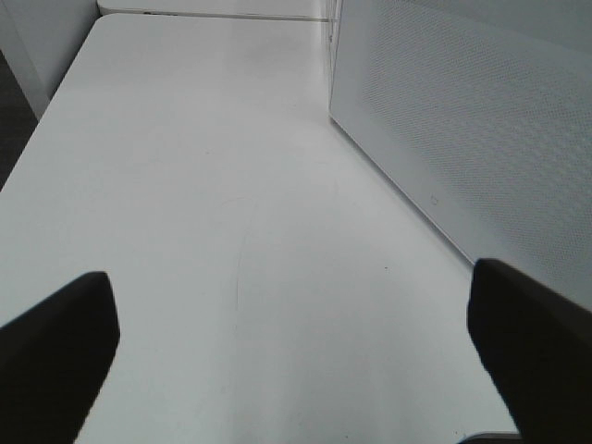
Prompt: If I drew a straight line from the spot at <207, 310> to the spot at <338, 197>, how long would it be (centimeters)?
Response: about 17.6 cm

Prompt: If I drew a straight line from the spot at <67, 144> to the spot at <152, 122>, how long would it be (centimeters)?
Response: about 9.5 cm

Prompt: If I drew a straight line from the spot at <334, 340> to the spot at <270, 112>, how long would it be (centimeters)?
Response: about 29.6 cm

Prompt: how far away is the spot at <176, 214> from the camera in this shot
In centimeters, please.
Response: about 45.7 cm

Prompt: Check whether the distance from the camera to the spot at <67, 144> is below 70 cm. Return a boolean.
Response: true

